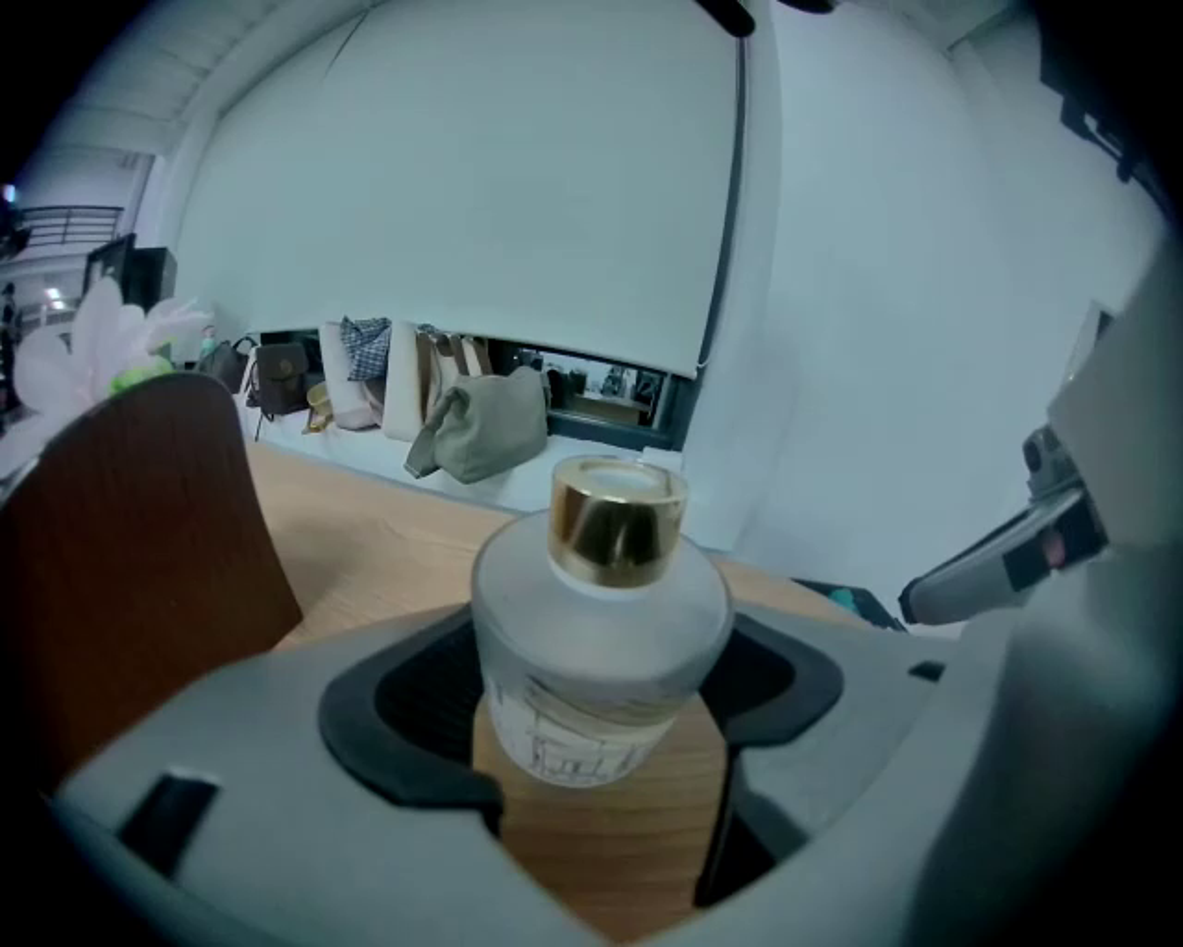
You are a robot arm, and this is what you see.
Is the breadth of the green bag at pixel 477,420 smaller than 8.3 centimeters? Return a boolean.
False
From the camera, how far is the green bag at pixel 477,420?
41.3 centimeters
How far does the container at pixel 601,639 sit from the green bag at pixel 477,420?
40.5 centimeters
From the camera, how far is the container at pixel 601,639?
7.3 centimeters
